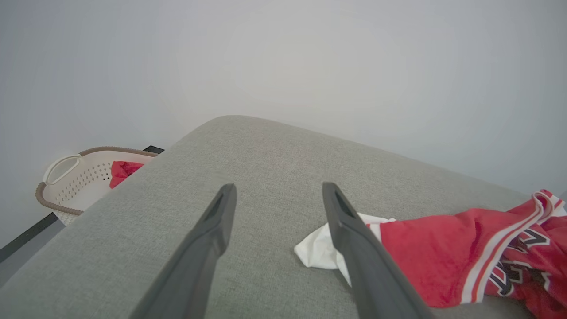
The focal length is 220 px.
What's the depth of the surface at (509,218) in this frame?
Close to 230 millimeters.
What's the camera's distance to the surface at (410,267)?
Somewhere near 188 millimeters.
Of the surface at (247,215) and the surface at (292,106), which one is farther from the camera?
The surface at (292,106).
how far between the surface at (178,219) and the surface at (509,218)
They're about 370 millimeters apart.
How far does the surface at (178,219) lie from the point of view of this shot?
I'd say 241 millimeters.
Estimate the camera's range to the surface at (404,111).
I'd say 550 millimeters.
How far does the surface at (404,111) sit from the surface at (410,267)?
That's roughly 463 millimeters.
